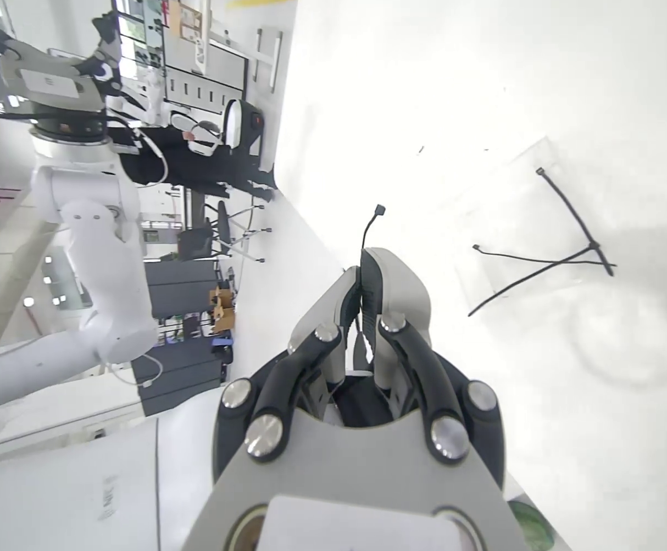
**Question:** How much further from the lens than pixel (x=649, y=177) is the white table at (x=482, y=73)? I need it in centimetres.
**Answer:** 7.3 cm

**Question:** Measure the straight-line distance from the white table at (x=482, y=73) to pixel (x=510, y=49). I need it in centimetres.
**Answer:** 2.3 cm

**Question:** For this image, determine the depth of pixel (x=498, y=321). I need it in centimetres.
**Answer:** 20.7 cm

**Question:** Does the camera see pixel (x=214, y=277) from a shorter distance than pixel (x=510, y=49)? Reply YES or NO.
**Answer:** NO

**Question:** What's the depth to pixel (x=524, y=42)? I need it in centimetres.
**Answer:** 16.5 cm

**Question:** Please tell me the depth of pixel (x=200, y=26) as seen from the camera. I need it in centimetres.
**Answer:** 202.4 cm

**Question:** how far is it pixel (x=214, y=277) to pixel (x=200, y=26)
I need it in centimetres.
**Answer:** 330.6 cm

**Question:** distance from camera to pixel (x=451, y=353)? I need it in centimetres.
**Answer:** 25.3 cm

